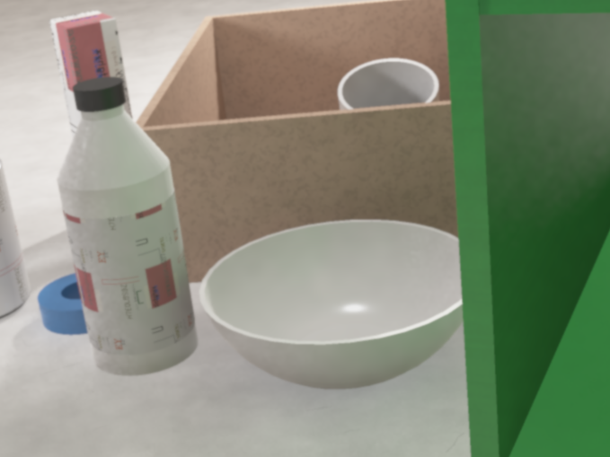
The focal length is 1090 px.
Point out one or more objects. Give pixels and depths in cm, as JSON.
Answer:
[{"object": "bottle", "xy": [125, 238], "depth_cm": 64.9}, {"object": "bowl", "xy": [338, 301], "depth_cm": 72.4}]

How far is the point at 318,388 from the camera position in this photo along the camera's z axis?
64.8 centimetres

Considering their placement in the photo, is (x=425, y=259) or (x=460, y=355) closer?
(x=460, y=355)

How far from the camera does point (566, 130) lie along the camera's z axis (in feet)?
1.179

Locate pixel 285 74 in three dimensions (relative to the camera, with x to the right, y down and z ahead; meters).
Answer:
(-0.020, -0.158, 1.120)

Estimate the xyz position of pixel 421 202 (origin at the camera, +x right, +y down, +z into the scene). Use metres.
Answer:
(0.082, -0.018, 0.768)

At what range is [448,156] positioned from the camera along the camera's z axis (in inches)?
29.68

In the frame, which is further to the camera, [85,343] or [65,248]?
[65,248]

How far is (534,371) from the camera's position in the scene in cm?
33.9

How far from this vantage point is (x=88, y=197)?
63.9 cm

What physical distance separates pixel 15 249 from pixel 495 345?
553 mm

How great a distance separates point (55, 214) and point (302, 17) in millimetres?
323

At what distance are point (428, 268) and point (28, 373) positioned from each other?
0.878ft

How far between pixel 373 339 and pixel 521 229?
277mm

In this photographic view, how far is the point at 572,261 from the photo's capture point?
1.263 feet

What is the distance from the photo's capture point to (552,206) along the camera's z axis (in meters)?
0.347

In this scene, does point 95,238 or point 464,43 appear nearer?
point 464,43

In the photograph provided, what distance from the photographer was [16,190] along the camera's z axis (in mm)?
1039
